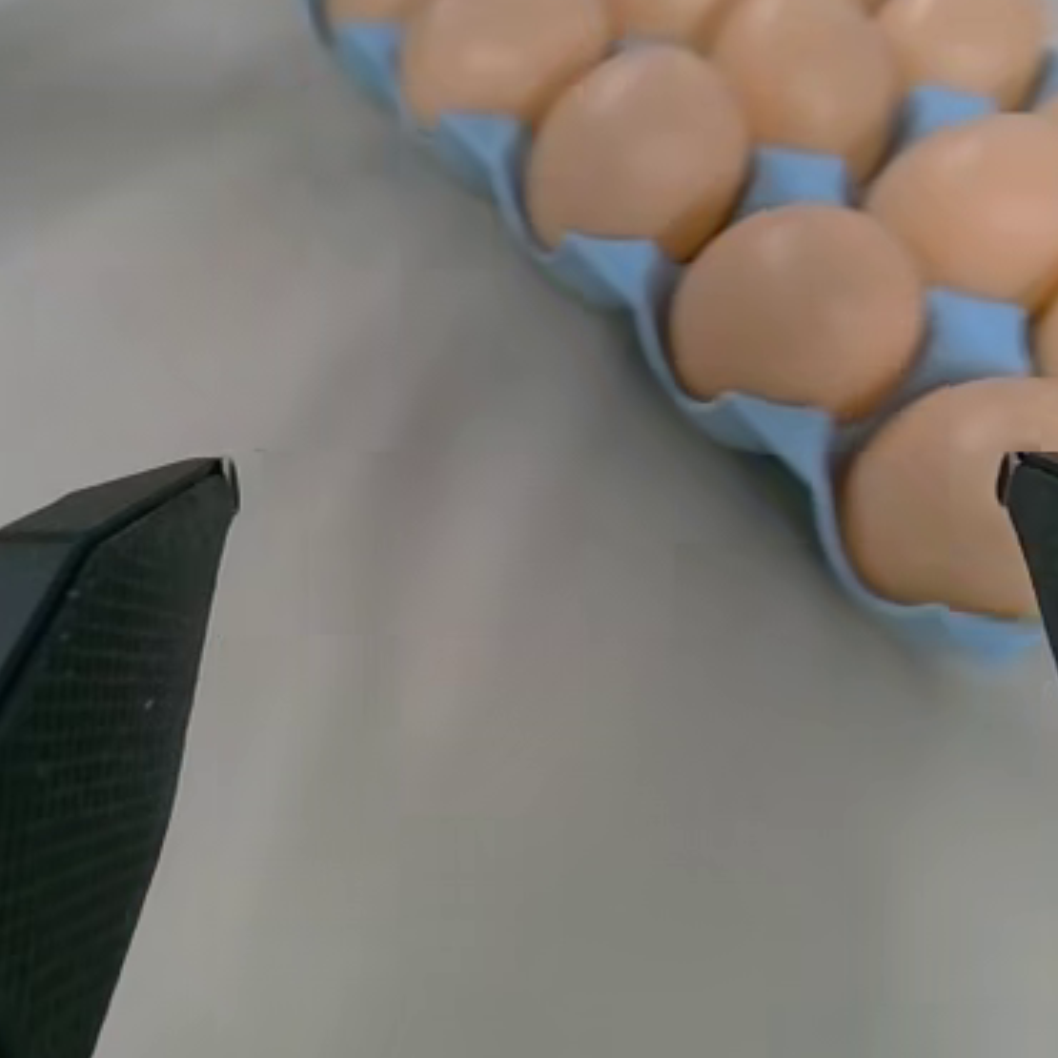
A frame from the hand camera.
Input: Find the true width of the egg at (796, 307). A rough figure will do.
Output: 43 millimetres
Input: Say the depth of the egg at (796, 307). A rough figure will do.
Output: 190 millimetres
